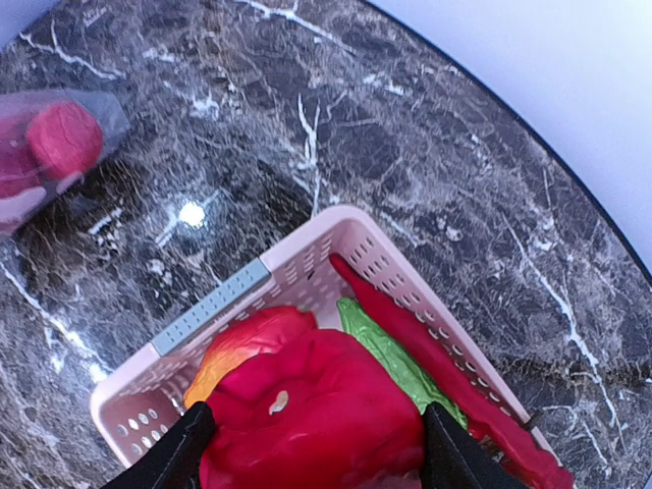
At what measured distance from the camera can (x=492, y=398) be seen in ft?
0.628

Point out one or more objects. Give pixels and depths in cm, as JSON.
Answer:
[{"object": "large red toy pepper", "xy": [318, 413], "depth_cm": 8.1}, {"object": "long red chilli", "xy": [428, 345], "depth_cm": 19.9}]

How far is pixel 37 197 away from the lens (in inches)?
8.23

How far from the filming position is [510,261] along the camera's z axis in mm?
291

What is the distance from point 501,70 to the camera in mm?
329

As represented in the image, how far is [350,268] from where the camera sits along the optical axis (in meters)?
0.261

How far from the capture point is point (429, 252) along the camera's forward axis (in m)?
0.288

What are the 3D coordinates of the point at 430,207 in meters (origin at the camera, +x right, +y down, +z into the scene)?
(0.101, -0.034, 0.298)

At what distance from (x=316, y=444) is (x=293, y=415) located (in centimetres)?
1.1

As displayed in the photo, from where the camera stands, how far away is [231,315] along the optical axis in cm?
20.2

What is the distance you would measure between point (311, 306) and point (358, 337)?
0.164 ft

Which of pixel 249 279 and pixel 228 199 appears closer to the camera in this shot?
pixel 249 279

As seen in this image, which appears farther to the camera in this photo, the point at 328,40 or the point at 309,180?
the point at 328,40

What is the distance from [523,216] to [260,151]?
26.0cm

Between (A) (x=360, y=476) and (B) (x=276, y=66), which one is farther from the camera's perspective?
(B) (x=276, y=66)

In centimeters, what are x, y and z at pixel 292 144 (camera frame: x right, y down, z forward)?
(-2.1, -9.1, 30.4)

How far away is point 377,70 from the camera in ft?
1.093

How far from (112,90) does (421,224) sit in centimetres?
34.8
